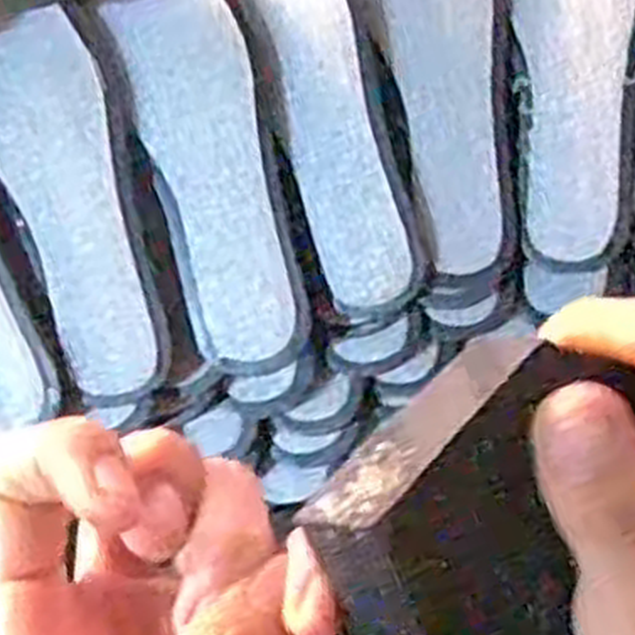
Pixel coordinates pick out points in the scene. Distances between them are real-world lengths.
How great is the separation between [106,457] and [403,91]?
40.8 centimetres

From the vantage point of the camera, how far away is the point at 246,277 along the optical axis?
57.7 cm

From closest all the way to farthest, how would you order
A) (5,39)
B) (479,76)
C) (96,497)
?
(96,497), (5,39), (479,76)

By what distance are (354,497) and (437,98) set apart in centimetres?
42.2

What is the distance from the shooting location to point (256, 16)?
0.589 meters

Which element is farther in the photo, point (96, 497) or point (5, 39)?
point (5, 39)

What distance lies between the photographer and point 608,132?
599 millimetres

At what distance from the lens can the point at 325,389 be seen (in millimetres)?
635

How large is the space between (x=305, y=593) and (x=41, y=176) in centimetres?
38.7

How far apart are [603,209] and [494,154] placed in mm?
67

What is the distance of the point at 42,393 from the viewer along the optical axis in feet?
1.795

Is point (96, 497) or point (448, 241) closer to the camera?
point (96, 497)

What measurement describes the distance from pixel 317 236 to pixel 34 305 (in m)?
0.152

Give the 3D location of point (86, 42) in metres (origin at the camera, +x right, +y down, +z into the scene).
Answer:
(-0.113, -0.133, 0.558)

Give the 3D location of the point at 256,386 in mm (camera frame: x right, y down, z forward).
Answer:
(-35, 40, 624)

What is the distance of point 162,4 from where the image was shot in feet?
1.891

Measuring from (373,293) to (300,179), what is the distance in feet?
0.235

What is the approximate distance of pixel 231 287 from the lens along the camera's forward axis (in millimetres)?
578

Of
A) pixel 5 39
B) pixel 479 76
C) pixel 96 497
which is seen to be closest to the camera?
pixel 96 497

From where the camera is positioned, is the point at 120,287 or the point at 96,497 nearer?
the point at 96,497

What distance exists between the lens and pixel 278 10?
0.586 metres

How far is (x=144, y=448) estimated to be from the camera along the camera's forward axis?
0.804 feet

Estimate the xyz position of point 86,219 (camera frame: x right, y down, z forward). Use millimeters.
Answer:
(-117, -48, 562)
